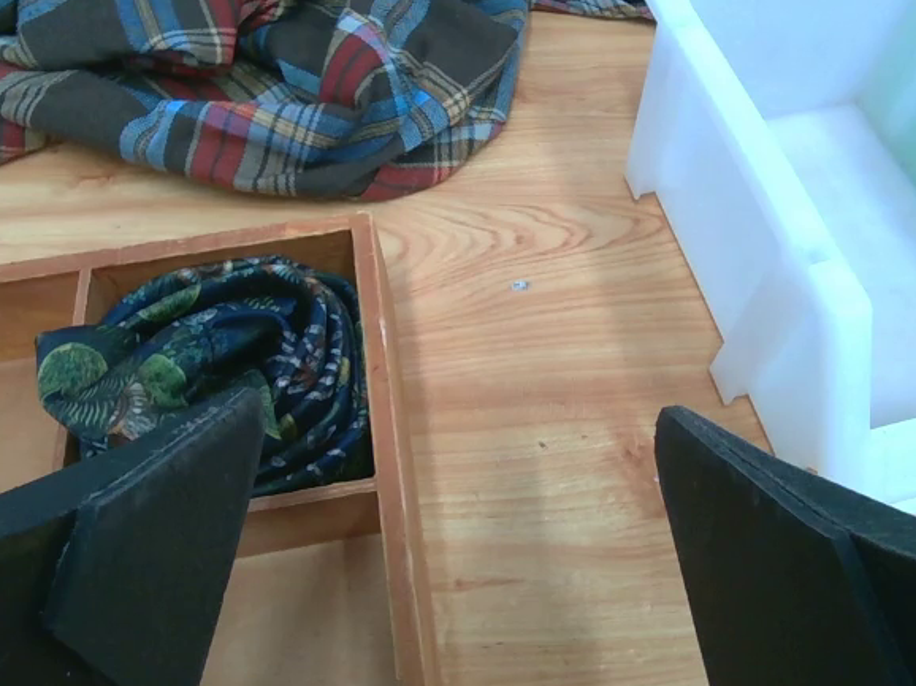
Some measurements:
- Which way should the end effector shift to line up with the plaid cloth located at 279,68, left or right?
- With the gripper as reference, the plaid cloth located at 279,68 sits to the left.
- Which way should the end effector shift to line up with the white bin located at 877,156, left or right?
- With the gripper as reference, the white bin located at 877,156 sits to the right.
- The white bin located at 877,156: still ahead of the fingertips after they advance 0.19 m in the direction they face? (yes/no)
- No
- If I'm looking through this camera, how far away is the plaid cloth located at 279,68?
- Relative to the camera, the plaid cloth located at 279,68 sits at a depth of 0.296 m.
